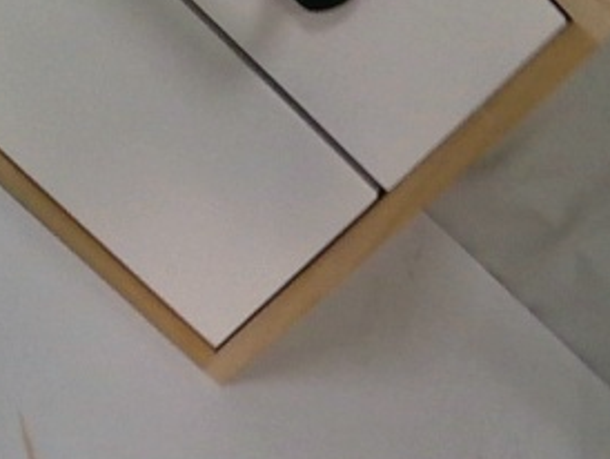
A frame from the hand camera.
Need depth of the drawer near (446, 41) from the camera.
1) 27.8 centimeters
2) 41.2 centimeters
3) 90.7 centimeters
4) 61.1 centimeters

1

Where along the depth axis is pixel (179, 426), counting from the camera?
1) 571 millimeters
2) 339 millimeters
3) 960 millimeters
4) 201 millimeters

2

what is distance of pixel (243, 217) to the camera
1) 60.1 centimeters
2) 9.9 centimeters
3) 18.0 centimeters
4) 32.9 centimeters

4

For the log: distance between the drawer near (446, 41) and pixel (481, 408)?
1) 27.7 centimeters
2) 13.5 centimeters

1

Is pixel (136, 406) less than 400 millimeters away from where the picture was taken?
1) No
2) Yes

2

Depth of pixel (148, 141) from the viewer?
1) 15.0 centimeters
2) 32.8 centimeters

2

